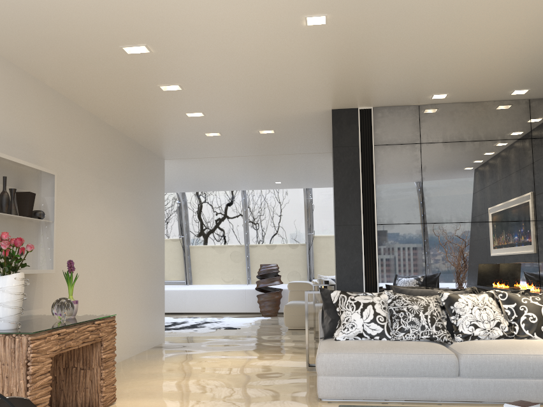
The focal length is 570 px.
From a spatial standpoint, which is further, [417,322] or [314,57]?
[417,322]

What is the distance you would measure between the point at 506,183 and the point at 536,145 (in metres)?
0.51

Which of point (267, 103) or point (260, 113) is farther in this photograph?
point (260, 113)

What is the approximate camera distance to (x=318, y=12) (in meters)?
3.98

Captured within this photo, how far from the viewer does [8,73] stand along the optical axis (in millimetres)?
4689

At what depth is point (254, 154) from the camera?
8815 mm

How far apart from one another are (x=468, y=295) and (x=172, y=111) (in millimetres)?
3664

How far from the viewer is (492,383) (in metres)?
4.58

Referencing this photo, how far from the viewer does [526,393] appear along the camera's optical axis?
4542mm

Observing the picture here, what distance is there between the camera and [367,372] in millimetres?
4697

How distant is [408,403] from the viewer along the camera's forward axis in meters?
4.65

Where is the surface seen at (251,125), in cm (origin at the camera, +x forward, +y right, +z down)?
(702, -25, -97)

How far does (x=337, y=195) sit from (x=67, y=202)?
2.87m

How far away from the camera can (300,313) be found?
33.7ft

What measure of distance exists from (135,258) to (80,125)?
87.6 inches

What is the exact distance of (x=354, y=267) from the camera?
618 cm

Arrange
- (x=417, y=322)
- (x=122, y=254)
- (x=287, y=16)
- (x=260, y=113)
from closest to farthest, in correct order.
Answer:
(x=287, y=16) < (x=417, y=322) < (x=260, y=113) < (x=122, y=254)

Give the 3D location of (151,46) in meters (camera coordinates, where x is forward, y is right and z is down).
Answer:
(4.50, -0.96, -1.25)

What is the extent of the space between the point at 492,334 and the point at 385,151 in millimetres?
2218

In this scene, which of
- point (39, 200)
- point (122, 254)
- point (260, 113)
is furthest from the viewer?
point (122, 254)

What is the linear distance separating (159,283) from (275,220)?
230 inches

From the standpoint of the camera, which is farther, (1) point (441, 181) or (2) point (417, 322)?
(1) point (441, 181)

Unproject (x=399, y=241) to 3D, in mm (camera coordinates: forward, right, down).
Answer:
(6152, 1386, 415)
